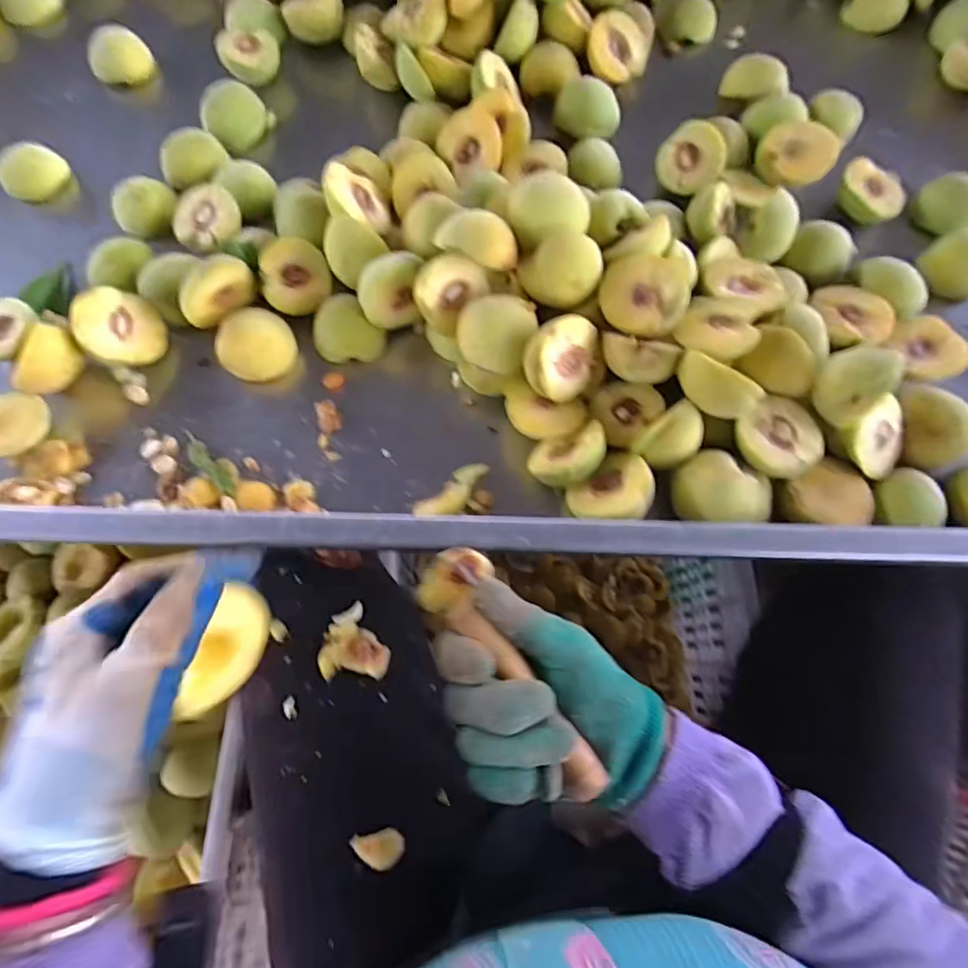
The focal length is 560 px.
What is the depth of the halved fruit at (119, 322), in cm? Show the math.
Edge pixels: (69, 326), (167, 327)
Real size ≈ 7.6 cm
Size in pixels = √((167 - 69)² + (327 - 326)²) = 98 px
Distance from the camera = focal length · real size / size in pixels = 560 · 7.6 / 98 = 43.4 cm
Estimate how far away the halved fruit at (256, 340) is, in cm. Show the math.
Edge pixels: (213, 346), (298, 346)
Real size ≈ 6.6 cm
Size in pixels = 298 - 213 = 85 px
Distance from the camera = focal length · real size / size in pixels = 560 · 6.6 / 85 = 43.5 cm
